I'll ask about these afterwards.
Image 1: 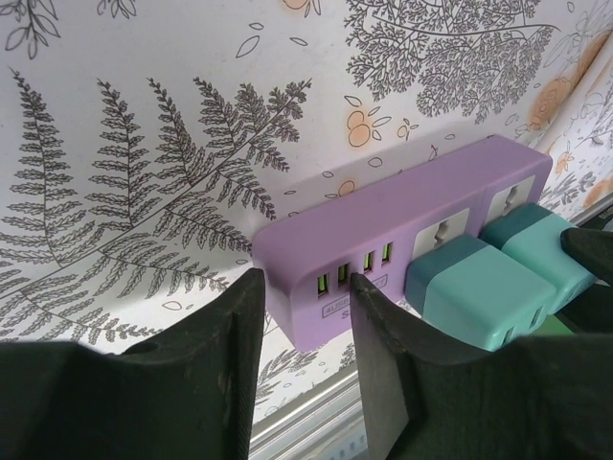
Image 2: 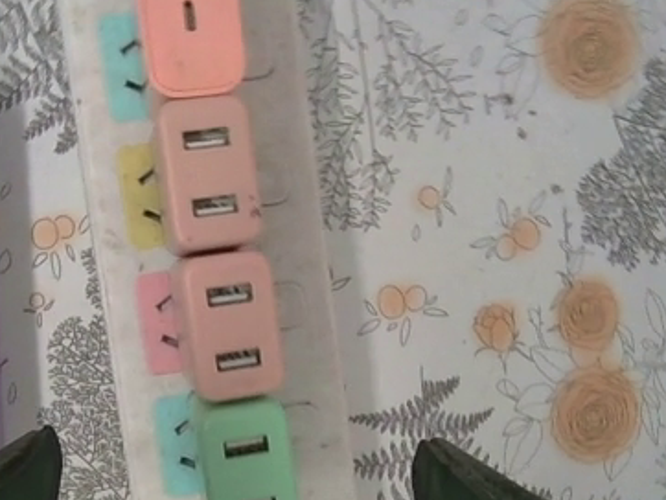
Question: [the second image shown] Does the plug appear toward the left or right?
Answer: left

